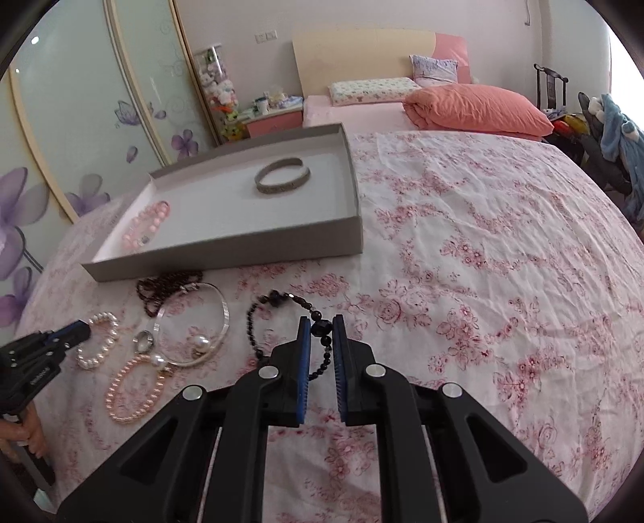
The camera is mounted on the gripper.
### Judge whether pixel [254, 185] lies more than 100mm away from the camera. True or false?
True.

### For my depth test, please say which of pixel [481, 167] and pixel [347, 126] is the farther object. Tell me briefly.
pixel [347, 126]

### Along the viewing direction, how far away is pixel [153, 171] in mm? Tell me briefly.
Roughly 330mm.

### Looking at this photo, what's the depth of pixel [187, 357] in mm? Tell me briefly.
Pixel [187, 357] sits about 145mm away.

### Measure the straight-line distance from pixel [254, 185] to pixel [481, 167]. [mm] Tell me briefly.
I'd say 275mm.

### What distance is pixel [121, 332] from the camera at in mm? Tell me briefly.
Looks like 166mm.

